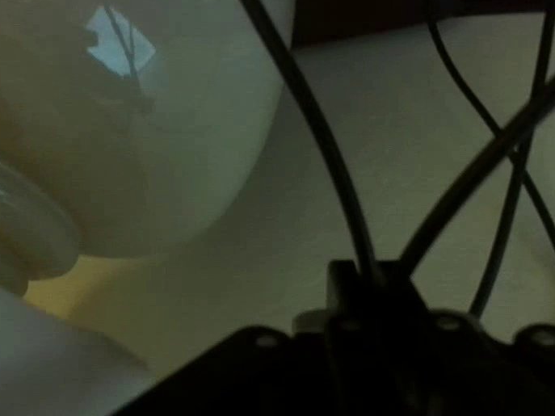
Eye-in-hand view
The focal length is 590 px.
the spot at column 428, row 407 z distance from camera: 12.2 centimetres.
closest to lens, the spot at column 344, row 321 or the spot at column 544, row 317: The spot at column 344, row 321.
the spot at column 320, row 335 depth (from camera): 13.2 centimetres.
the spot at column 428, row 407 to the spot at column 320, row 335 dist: 2.7 centimetres.
